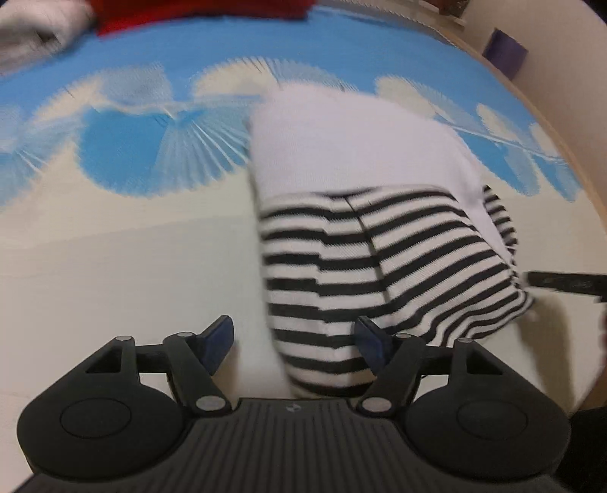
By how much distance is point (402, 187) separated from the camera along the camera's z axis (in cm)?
20.6

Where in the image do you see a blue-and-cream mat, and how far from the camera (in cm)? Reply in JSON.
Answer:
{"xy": [113, 265], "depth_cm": 21.9}

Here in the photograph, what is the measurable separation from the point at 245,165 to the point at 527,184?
558 mm

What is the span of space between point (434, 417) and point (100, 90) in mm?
553

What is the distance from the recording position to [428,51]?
703mm

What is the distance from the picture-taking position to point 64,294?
195mm

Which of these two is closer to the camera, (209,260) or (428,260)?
(428,260)

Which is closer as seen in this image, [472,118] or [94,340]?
[94,340]

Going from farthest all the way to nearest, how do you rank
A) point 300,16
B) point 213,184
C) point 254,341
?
point 300,16, point 213,184, point 254,341

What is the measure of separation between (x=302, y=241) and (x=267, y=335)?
0.084 m

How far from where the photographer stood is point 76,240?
0.221 meters

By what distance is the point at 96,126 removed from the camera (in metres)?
0.294

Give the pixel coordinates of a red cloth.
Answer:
(200, 11)

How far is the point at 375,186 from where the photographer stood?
0.202 meters

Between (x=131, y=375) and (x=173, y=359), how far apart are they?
16 mm

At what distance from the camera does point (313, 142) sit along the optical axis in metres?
0.215

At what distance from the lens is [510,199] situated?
383mm

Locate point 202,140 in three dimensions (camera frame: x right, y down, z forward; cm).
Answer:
(-11.1, -13.6, 31.2)

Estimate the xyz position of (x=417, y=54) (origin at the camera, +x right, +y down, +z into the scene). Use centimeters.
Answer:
(37.8, -60.5, 64.6)
